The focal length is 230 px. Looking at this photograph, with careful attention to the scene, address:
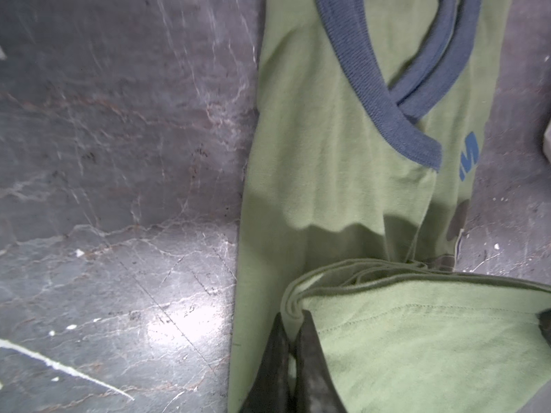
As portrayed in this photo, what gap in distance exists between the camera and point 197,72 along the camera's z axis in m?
0.116

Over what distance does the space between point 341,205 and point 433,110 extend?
0.303 ft

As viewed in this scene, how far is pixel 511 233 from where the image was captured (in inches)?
8.77

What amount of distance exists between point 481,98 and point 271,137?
7.29 inches

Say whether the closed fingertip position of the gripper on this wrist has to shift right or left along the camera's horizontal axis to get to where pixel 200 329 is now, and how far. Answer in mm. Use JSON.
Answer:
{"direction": "left", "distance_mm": 49}

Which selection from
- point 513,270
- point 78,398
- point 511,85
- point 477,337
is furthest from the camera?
point 513,270

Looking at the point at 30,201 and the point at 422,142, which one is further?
the point at 422,142

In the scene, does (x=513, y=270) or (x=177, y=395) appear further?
(x=513, y=270)

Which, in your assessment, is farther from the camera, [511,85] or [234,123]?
[511,85]

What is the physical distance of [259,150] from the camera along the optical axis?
0.406 feet

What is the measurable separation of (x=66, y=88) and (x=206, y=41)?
6.3 cm

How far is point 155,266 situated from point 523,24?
0.334 m

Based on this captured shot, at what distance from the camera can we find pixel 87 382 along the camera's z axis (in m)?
0.127

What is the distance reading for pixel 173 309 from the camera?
133 millimetres

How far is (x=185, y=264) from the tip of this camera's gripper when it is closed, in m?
0.068

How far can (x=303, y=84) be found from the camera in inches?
4.67

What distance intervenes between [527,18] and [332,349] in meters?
0.301

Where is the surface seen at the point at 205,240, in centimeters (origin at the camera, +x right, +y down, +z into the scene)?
(-3.8, 1.7, 13.2)

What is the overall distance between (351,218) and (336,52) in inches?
3.36

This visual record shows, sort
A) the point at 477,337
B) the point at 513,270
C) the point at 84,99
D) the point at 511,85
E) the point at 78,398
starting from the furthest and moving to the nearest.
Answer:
the point at 513,270 > the point at 511,85 > the point at 477,337 > the point at 78,398 > the point at 84,99

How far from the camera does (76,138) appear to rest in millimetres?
108

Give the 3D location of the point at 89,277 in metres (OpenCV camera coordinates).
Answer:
(-0.088, 0.031, 0.119)

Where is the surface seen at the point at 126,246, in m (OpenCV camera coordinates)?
(-0.073, 0.018, 0.121)

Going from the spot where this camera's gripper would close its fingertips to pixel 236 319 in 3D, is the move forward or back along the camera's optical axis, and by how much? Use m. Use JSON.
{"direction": "forward", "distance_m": 0.043}

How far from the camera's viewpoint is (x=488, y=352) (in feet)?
0.550

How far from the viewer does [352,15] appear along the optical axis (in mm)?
117

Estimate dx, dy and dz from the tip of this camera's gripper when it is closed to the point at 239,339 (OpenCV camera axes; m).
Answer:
(-0.027, 0.024, 0.044)
